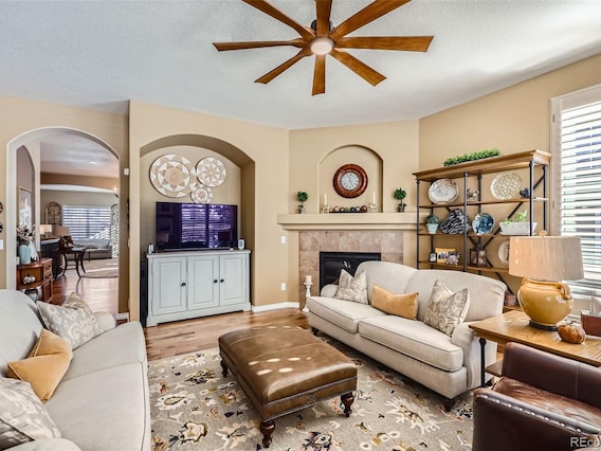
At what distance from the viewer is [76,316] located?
7.44 ft

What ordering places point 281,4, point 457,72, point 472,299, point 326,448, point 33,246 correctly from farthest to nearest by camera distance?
point 33,246 > point 457,72 > point 472,299 > point 281,4 > point 326,448

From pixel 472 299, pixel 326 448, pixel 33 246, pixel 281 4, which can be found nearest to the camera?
pixel 326 448

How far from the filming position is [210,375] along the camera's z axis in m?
2.66

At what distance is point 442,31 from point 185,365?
3675 mm

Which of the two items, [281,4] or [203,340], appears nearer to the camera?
[281,4]

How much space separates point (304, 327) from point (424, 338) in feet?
6.19

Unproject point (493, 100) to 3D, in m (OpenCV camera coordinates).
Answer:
(2.29, -1.49, 3.57)

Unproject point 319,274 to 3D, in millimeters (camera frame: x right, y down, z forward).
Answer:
(297, 800, 4871)

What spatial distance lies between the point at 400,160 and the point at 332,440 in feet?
12.5

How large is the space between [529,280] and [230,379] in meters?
2.52

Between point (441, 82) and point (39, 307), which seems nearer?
point (39, 307)

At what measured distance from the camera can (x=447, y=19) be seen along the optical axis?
2.26m

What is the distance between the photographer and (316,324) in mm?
3492

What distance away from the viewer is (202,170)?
4894mm

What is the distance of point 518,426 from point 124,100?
4.64 metres

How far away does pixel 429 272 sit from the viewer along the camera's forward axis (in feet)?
10.2

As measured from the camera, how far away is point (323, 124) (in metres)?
4.74

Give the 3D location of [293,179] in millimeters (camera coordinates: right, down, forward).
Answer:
(-118, -764, 4992)

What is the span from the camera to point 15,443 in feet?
3.15

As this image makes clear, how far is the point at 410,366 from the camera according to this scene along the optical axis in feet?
7.83

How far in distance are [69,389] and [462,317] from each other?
106 inches

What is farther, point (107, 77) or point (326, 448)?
point (107, 77)
